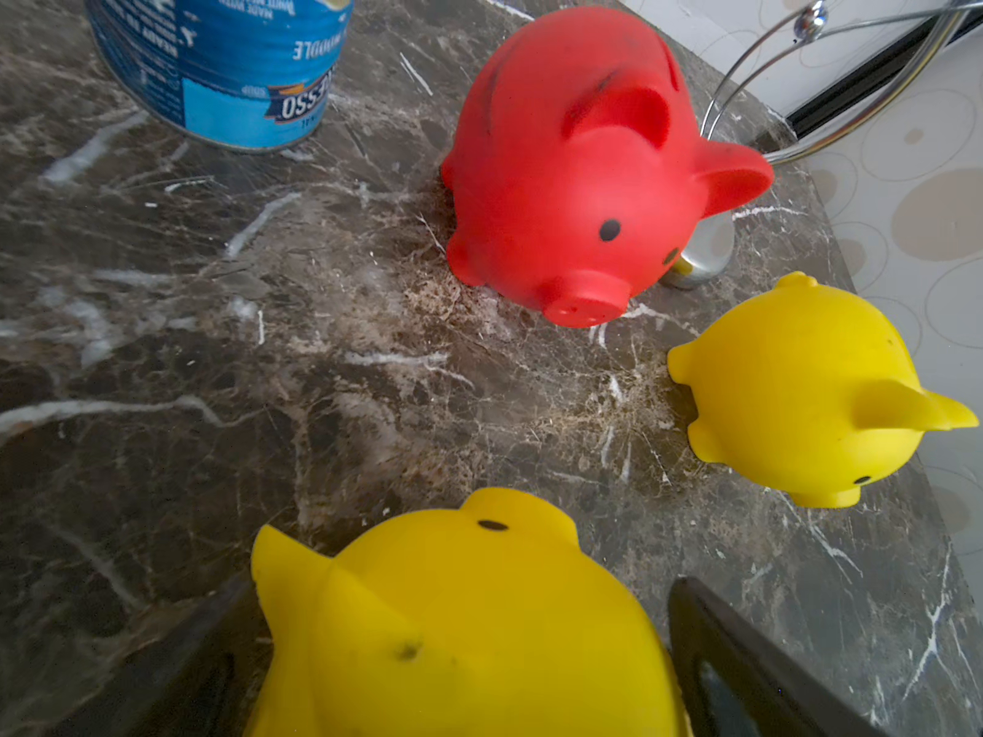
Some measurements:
Up or down, in the image from the gripper's camera, to point the fingers at the blue-labelled tin can at 229,65?
up
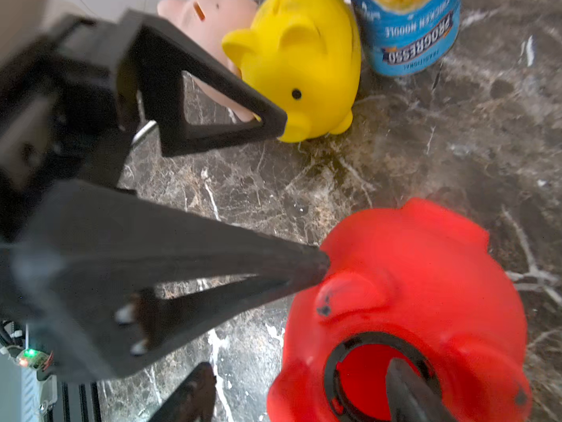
Up or down, in the image from the gripper's camera, to point the fingers at the red piggy bank at 415,296?
up
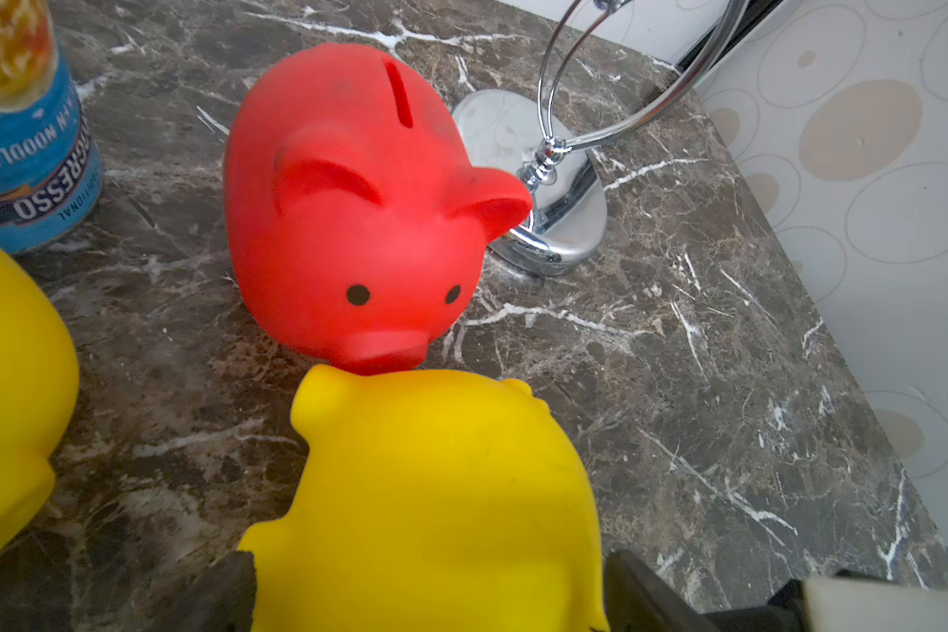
Up or down, in the image from the gripper's camera, to point the fingers at the chrome stand at 516,139?
up
